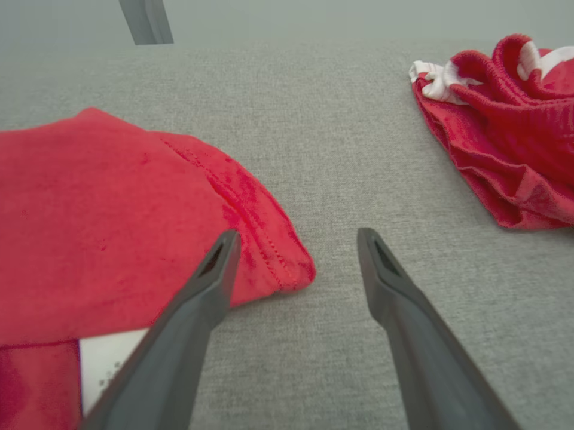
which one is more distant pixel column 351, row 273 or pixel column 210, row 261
pixel column 351, row 273
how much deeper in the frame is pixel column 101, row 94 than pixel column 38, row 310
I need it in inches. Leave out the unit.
4.8
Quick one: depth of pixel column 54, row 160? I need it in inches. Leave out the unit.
4.1
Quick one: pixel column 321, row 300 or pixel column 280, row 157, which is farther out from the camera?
pixel column 280, row 157
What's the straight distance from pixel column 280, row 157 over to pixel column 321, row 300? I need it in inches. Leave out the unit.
3.4
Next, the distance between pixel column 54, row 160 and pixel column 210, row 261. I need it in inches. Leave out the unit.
2.7
